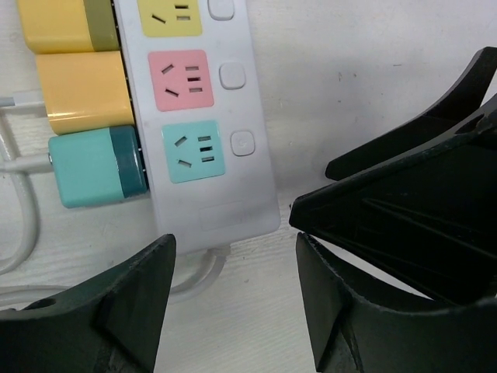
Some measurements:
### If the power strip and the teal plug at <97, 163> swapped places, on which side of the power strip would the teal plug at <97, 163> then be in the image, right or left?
Right

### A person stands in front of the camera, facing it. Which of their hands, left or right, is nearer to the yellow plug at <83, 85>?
Right

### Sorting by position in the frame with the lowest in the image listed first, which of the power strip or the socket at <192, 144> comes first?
The socket

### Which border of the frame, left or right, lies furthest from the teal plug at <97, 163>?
Right

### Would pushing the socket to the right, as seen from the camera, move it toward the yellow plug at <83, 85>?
No

